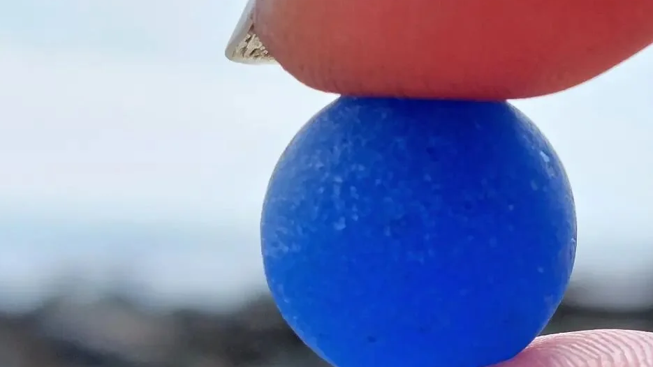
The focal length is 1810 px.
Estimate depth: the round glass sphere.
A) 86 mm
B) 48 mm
A) 86 mm
